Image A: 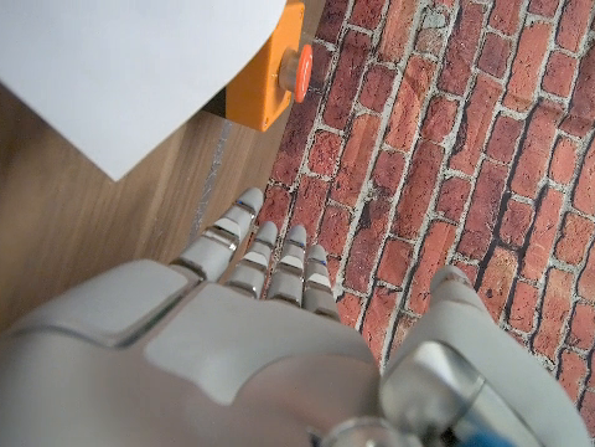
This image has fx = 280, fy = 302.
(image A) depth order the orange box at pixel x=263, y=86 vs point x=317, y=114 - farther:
point x=317, y=114
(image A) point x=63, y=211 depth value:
15.5 cm
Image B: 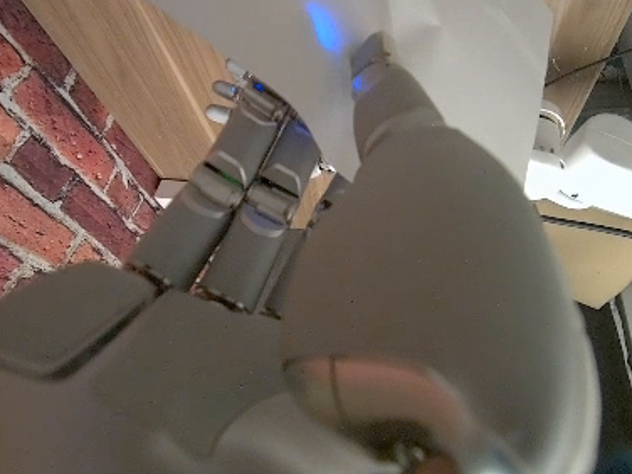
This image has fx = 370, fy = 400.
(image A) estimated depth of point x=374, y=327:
56.2 cm
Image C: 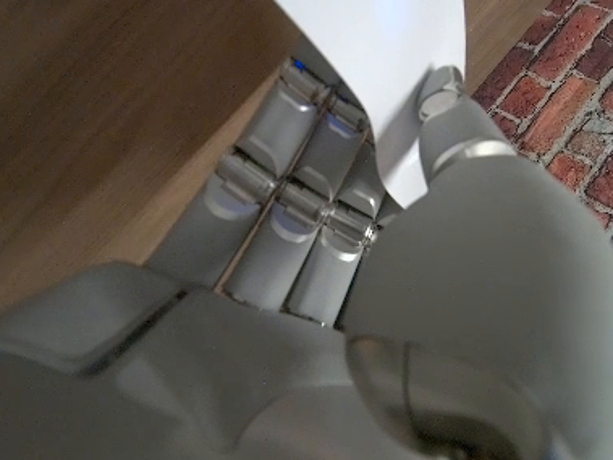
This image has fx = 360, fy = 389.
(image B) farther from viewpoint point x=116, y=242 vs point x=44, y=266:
point x=116, y=242
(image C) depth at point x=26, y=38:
22.9 cm
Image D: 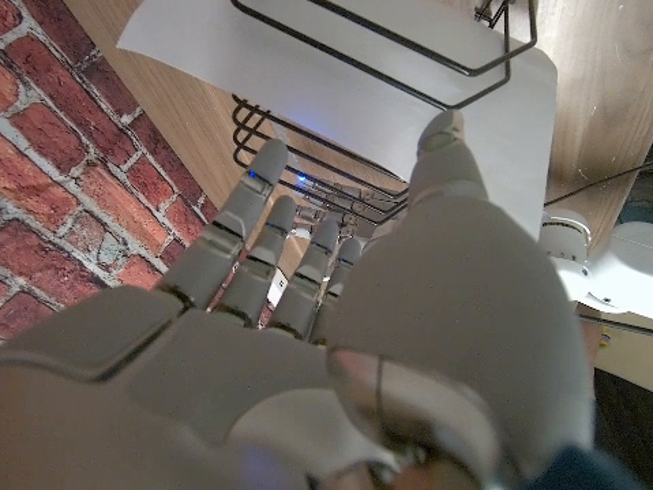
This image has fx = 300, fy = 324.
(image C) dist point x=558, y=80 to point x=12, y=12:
77.3 cm
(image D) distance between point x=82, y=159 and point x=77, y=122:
5.1 cm
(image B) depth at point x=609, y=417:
151.9 cm
